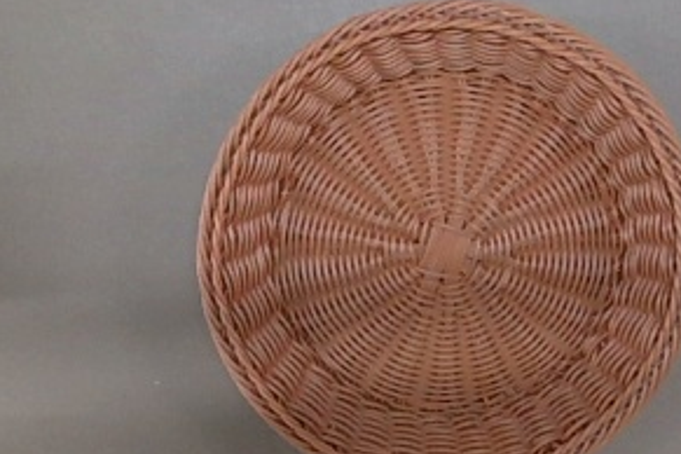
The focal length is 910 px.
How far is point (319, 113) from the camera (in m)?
0.541
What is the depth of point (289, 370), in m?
0.565
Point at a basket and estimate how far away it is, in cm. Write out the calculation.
Position in the image: (448, 253)
Edge pixels: (273, 425), (627, 71)
Apparent span = √((627 − 273)² + (425 − 71)²) = 501 px
Actual span ≈ 29.0 cm
Depth = focal length × actual span / apparent span = 910 × 29.0 / 501 = 52.7 cm
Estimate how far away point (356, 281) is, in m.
0.573
